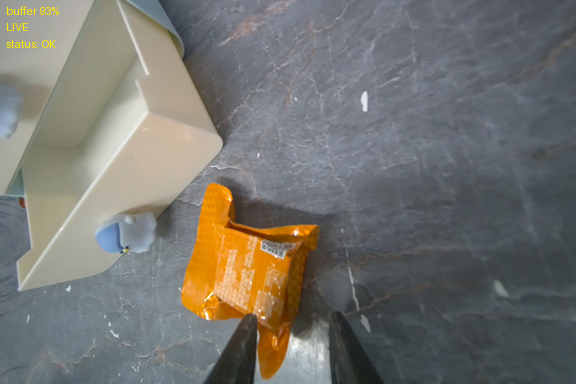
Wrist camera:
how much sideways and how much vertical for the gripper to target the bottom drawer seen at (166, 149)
Slide 6.8 cm left and 4.7 cm up.
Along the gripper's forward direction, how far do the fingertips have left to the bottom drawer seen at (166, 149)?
Still 5.7 cm.
